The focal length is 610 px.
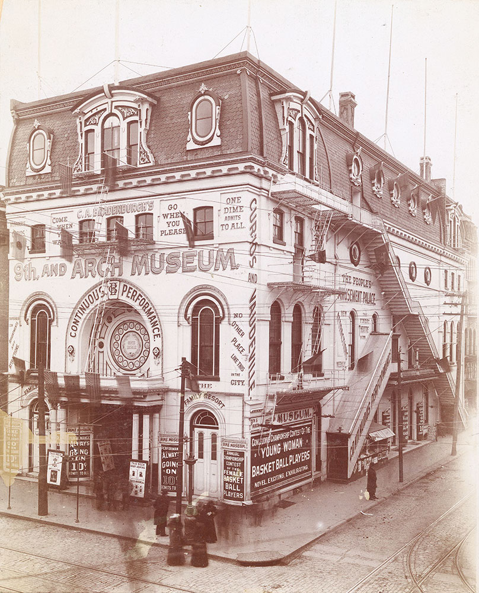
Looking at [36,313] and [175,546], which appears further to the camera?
[36,313]

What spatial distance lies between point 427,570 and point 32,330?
573 inches

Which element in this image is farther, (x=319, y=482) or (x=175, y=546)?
(x=319, y=482)

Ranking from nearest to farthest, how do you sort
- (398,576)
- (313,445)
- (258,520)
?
(398,576)
(258,520)
(313,445)

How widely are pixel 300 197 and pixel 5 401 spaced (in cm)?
1239

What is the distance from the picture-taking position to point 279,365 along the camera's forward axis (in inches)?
819

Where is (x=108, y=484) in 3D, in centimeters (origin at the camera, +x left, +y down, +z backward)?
(419, 603, -1941)

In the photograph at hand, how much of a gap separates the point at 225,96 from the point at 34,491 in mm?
14659

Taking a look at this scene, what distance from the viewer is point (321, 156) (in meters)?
23.0

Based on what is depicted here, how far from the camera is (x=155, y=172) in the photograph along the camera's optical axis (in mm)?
20172

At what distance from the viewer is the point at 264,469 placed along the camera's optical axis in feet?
64.9

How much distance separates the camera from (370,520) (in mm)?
19391

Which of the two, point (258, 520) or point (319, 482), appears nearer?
point (258, 520)

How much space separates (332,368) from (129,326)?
835 centimetres

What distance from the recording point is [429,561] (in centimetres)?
1551

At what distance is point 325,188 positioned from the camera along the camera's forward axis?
75.8 feet

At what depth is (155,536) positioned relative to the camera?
1702cm

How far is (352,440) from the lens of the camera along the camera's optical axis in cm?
2384

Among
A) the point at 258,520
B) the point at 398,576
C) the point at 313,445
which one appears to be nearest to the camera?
the point at 398,576

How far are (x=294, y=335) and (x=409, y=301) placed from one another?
8201 mm

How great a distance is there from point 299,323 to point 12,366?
10317 millimetres

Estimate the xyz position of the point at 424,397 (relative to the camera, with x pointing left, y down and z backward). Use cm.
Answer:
(-885, 485, -2903)

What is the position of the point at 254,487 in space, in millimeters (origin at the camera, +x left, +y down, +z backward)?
(-463, 6075, -19297)
